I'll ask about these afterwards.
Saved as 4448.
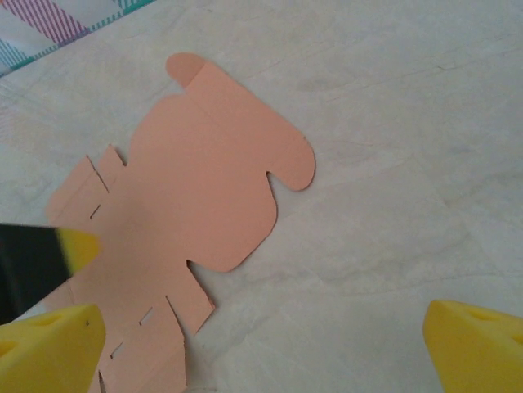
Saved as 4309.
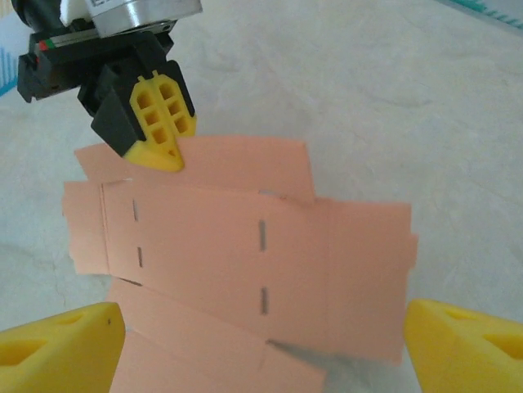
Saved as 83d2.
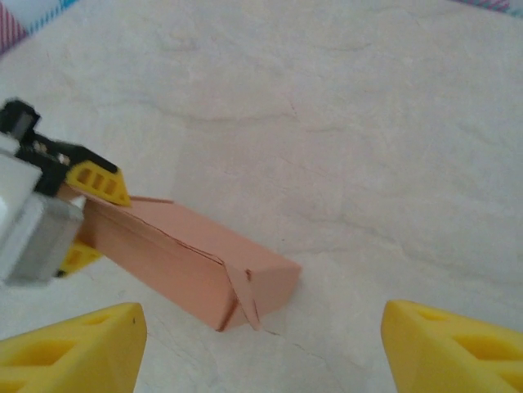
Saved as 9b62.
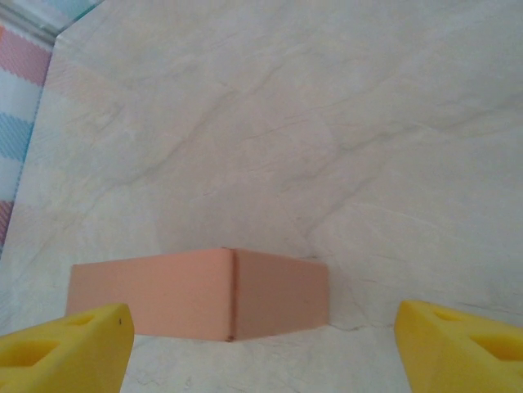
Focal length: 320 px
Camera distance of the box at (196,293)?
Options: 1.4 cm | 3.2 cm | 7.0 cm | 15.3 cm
15.3 cm
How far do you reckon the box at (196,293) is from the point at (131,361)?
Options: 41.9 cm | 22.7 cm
22.7 cm
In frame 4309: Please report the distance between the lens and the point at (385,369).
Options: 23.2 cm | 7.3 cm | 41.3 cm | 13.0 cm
23.2 cm
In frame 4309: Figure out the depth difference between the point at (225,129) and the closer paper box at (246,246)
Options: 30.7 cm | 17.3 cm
17.3 cm
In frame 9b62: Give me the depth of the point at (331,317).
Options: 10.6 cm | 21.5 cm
21.5 cm
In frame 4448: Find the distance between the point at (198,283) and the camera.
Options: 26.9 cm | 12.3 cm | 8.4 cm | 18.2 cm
26.9 cm
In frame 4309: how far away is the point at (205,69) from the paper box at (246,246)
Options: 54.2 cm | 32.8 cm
32.8 cm
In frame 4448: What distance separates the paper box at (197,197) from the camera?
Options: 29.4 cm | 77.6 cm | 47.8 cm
29.4 cm
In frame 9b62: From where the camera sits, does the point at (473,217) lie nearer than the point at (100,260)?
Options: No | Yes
Yes
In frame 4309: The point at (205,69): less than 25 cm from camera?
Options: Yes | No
No
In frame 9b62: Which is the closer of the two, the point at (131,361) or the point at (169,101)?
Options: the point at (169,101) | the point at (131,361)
the point at (131,361)
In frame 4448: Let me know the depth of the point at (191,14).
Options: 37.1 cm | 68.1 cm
37.1 cm
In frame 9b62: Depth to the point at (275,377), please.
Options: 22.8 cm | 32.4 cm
22.8 cm
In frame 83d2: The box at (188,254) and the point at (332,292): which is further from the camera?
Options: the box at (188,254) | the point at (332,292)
the point at (332,292)
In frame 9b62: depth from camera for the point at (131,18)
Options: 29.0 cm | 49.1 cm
49.1 cm
